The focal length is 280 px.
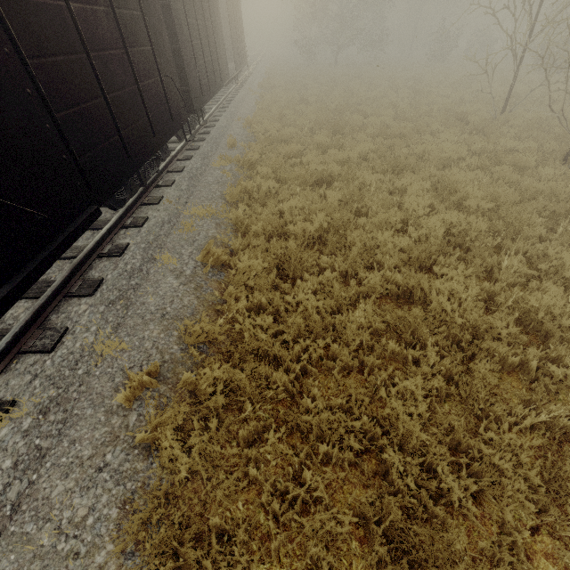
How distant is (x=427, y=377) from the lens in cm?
360

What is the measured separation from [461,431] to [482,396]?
1.82 feet

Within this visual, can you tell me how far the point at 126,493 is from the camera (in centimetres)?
263

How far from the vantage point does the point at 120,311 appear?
14.0 ft

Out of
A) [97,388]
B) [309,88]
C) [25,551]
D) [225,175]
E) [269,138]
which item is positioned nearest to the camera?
[25,551]

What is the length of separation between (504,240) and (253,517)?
616 cm

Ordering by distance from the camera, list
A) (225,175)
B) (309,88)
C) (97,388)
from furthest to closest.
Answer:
(309,88)
(225,175)
(97,388)

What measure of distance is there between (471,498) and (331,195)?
569 cm

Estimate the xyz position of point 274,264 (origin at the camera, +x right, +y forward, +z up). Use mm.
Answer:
(-189, 5250, 386)

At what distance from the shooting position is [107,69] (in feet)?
14.5

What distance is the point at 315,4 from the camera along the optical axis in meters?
26.2

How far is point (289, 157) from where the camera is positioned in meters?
9.49

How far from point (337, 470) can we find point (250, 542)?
41.9 inches

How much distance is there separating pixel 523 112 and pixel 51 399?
17.2m

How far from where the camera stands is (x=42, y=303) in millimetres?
3998

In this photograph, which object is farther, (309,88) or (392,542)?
(309,88)

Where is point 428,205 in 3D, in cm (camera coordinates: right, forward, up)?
(342, 677, 189)

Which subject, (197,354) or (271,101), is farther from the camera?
(271,101)

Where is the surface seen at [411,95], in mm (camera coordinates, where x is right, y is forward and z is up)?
(7153, 16062, 10667)

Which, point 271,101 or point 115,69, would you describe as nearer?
point 115,69

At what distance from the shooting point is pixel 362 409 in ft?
10.6
